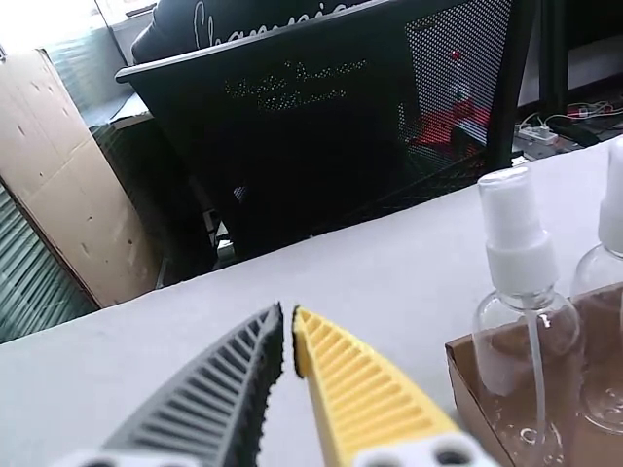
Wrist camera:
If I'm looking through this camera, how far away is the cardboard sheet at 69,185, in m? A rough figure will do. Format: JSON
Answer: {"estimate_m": 0.94}
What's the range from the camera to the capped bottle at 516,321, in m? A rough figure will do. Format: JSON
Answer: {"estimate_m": 0.17}
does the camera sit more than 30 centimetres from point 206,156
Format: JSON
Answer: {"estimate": true}
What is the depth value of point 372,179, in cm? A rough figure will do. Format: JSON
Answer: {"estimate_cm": 61}
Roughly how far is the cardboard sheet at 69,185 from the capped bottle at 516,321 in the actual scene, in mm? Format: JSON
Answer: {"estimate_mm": 982}
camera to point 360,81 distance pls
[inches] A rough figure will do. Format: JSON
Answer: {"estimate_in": 20}
